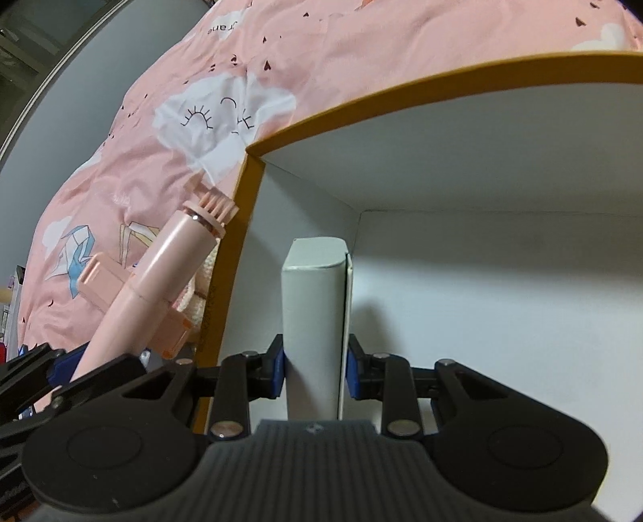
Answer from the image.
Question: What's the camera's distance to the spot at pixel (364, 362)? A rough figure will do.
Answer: Roughly 10 centimetres

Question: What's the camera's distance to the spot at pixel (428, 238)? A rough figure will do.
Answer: Roughly 20 centimetres

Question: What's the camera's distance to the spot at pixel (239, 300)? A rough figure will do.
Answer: Roughly 18 centimetres

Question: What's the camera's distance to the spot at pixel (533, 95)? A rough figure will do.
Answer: Roughly 7 centimetres

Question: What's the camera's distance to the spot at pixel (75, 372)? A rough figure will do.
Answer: Roughly 11 centimetres

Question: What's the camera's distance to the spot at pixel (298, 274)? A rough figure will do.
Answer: Roughly 10 centimetres

